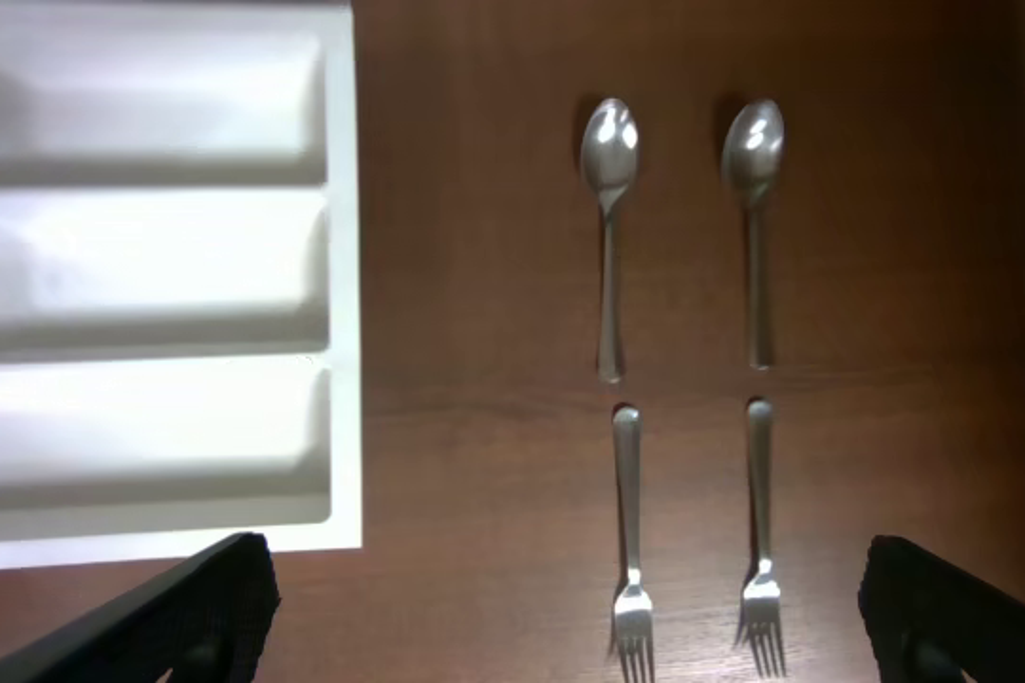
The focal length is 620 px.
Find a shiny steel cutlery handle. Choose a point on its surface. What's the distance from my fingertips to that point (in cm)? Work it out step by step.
Where the fingertips would meet: at (560, 565), depth ~ 9.5 cm
Shiny steel cutlery handle: at (625, 416), depth ~ 43.9 cm
Ahead = object depth - fingertip depth = 43.9 - 9.5 = 34.4 cm
Right of the fingertips ~ 4.5 cm
Down from the fingertips ~ 2.0 cm
Total distance = sqrt(ahead**2 + right**2 + down**2) = sqrt(34.4**2 + 4.5**2 + 2.0**2) = 34.8 cm
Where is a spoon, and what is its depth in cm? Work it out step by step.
Position in the image: (612, 135)
Edges: (608, 99), (608, 382)
Span in pixels = 382 - 99 = 283 px
True span ~ 20.0 cm
Distance from the camera = focal length * true span / span in pixels = 620 * 20.0 / 283 = 43.8 cm
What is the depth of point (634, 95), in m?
0.459
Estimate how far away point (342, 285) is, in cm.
37.6
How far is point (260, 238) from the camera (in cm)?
41.5
